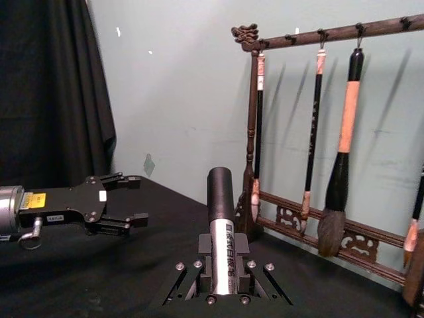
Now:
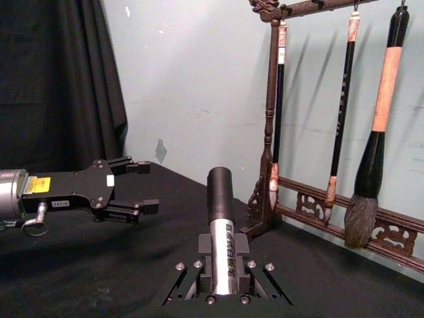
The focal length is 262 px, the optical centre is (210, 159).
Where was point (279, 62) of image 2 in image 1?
[258, 88]
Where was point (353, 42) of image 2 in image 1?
[320, 75]
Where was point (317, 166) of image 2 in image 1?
[295, 181]
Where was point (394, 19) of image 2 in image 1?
[352, 58]
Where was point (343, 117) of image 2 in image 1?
[314, 139]
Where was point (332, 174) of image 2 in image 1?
[306, 189]
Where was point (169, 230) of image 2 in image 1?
[157, 243]
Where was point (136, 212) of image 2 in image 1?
[127, 226]
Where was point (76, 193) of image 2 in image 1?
[70, 208]
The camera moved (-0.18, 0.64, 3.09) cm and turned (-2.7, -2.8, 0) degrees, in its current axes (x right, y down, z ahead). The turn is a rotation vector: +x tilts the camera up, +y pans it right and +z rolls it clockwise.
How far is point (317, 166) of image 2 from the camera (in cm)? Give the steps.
Match in image 1: (295, 181)
Lens distortion: small
Corrected for the turn = (295, 181) rotated by (2.7, 2.8, 0) degrees = (309, 169)
Disparity in x = 309 - 317 = -8 px, too small to triangulate
Estimated depth ≈ 40.8 cm
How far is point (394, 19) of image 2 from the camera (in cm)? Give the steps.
Match in image 1: (352, 58)
Lens distortion: small
Corrected for the turn = (352, 58) rotated by (2.7, 2.8, 0) degrees = (372, 40)
Disparity in x = 372 - 394 = -22 px
Pixels from centre = 372 - 210 = 162 px
Depth = (focal length × move right - pixels from centre × move ahead) / disparity = (262 × (-0.18) - 162 × 3.09) / (-22) = (-47.16 - 500.58) / (-22) = -547.74 / (-22) = 24.9 cm
